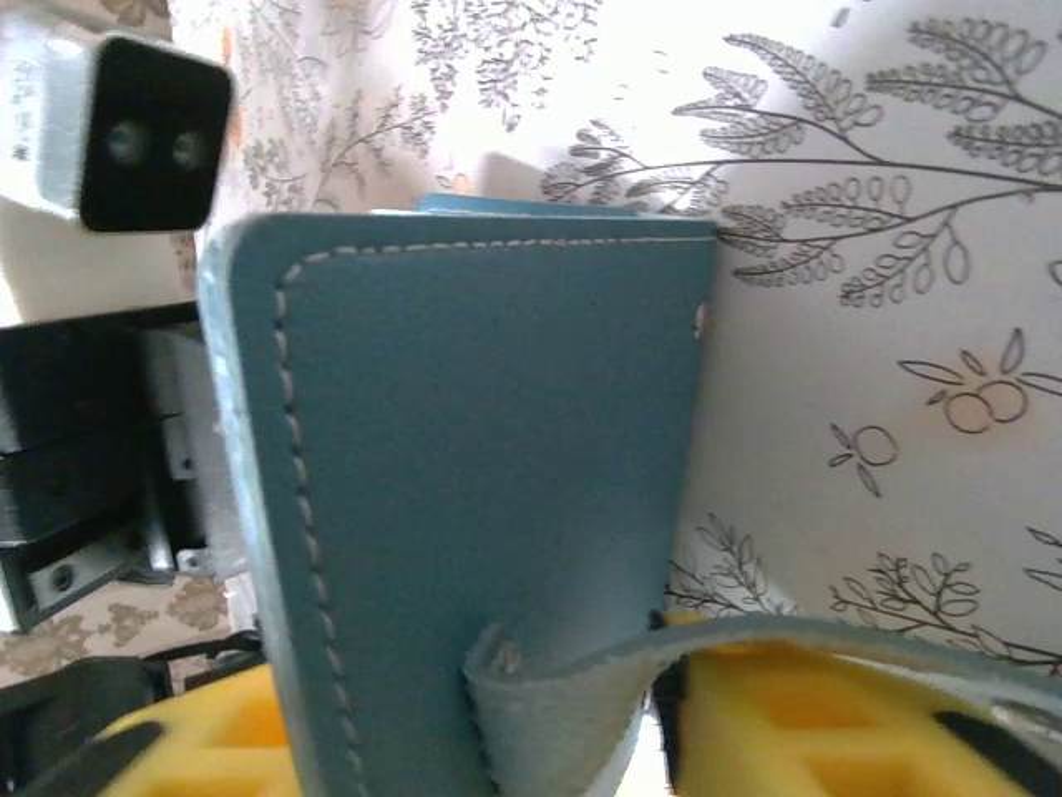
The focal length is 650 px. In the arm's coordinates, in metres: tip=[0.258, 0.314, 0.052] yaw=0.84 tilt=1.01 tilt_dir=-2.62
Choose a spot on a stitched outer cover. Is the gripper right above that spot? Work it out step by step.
Stitched outer cover: at (482, 449)
Spot straight below the gripper: (584, 629)
Offset right in the image: about 0.013 m, ignoring height (the point only appears left of the landing spot because of the viewpoint)
Offset up in the image: about 0.035 m
Image right, in the arm's axes = (cos(yaw), sin(yaw)) = (cos(0.84), sin(0.84)) = (0.667, 0.745)
Image up, in the arm's axes = (-sin(yaw), cos(yaw)) = (-0.745, 0.667)
Move = offset right * image right + offset up * image up = 0.013 * (0.667, 0.745) + 0.035 * (-0.745, 0.667) = (-0.017, 0.033) m
Goal = tip + move = (0.258, 0.314) + (-0.017, 0.033) = (0.241, 0.347) m
Length of the move = sqrt((-0.017)^2 + 0.033^2) = 0.037 m
Lined up (within 0.02 m)? 0.037 >= 0.02, so no
